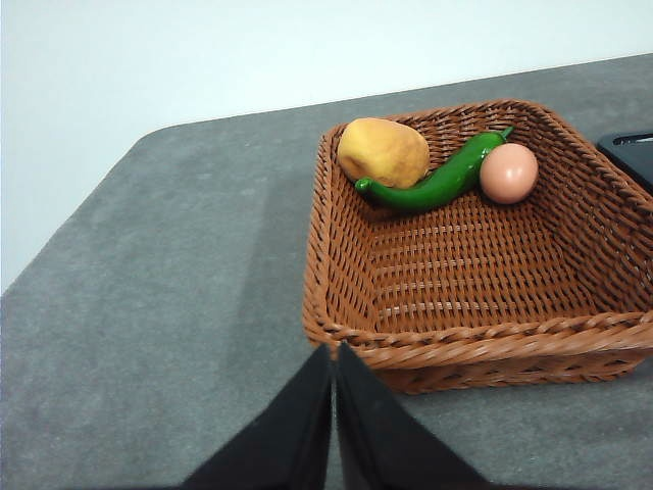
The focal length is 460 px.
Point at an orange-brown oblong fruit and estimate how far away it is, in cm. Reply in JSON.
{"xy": [382, 151], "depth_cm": 35.2}
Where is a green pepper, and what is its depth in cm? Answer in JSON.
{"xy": [433, 184], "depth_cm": 37.4}
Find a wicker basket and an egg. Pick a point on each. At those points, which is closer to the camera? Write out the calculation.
Wicker basket: at (337, 297), depth ≈ 25.0 cm
Egg: at (507, 172), depth ≈ 35.3 cm
Compare the depths: 25.0 < 35.3
Closer: wicker basket
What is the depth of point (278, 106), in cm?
71.6
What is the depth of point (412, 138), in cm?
37.4
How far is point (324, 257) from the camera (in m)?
0.260
